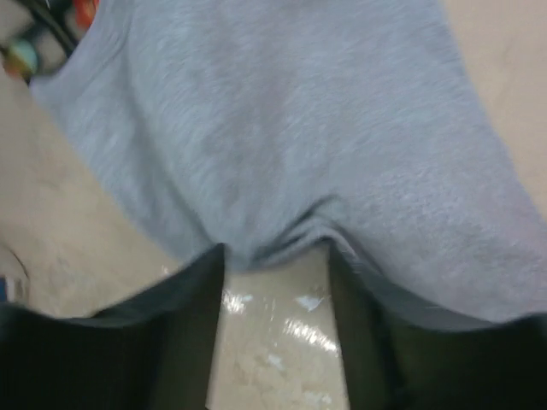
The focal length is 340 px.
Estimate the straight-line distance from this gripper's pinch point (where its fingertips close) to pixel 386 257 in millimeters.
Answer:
202

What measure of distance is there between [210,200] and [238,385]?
0.627 ft

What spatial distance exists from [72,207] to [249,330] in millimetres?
250

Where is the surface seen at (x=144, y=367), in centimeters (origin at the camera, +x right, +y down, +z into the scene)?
(-2.6, 3.0, 6.4)

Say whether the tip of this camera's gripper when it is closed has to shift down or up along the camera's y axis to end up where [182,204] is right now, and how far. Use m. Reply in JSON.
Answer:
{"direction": "up", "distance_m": 0.024}

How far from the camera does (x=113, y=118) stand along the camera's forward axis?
386 millimetres

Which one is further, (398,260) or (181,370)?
(398,260)

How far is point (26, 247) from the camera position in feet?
1.29

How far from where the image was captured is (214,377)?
0.34 metres

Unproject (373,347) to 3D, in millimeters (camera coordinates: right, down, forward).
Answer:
(24, 35, 85)

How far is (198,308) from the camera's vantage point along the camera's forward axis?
105mm

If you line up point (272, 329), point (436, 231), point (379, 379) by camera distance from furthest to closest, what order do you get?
1. point (272, 329)
2. point (436, 231)
3. point (379, 379)

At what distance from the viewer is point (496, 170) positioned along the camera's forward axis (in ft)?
1.06

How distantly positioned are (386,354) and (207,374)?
0.07 meters

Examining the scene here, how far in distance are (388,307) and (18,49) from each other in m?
0.52

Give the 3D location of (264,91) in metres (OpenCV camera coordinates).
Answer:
(-0.017, -0.126, 0.357)

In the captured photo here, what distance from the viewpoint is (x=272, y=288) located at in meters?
0.34

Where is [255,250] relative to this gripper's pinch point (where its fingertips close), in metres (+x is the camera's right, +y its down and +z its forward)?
(-0.024, 0.023, 0.188)

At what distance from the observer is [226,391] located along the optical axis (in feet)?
1.12

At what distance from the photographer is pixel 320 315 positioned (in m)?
0.33

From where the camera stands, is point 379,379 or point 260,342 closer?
point 379,379

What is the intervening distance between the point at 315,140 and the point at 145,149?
189mm

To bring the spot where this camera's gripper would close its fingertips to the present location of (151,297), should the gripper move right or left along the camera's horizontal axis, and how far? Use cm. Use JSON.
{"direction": "left", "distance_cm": 3.2}

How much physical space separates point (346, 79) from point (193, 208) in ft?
0.69

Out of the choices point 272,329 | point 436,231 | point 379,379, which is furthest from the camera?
point 272,329

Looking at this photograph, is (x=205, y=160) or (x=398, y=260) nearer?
(x=398, y=260)

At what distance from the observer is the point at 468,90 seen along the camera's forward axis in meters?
0.34
